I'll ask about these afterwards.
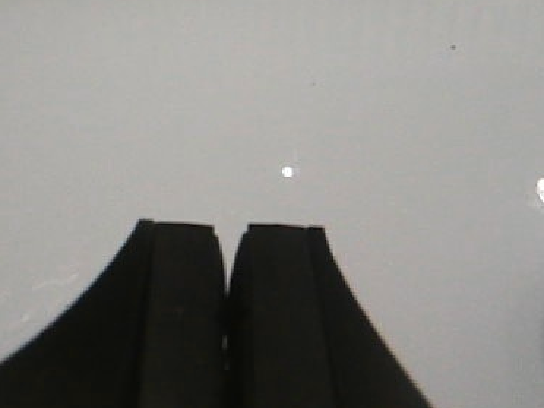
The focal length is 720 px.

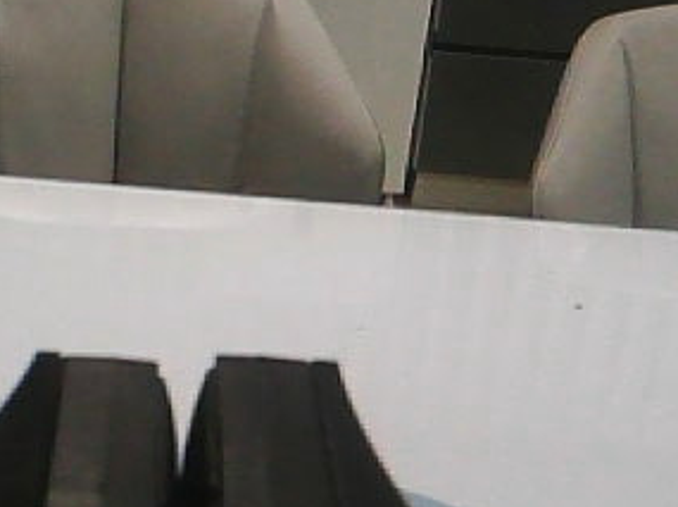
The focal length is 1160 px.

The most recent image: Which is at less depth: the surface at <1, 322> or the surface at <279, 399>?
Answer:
The surface at <279, 399>.
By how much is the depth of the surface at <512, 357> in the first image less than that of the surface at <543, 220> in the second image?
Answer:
658 mm.
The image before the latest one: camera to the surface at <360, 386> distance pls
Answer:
Roughly 83 mm.
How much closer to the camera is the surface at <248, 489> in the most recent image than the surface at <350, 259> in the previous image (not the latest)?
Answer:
386 mm.
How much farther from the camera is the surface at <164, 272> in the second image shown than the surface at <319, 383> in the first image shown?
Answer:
679 mm.
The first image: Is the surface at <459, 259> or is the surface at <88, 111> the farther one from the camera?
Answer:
The surface at <88, 111>.
